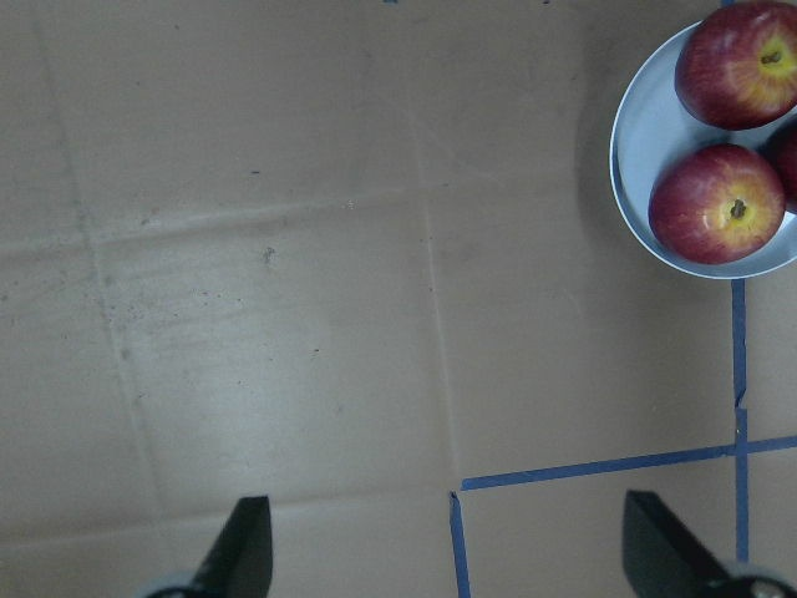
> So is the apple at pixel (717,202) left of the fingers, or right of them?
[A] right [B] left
[A] right
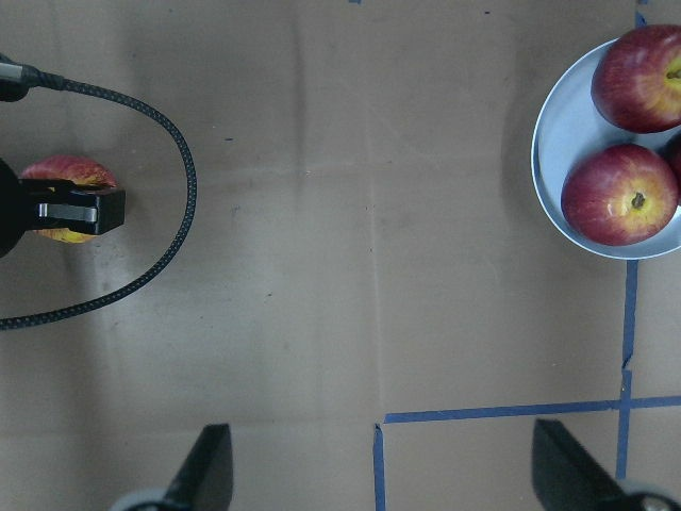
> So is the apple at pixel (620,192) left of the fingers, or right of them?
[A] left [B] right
[B] right
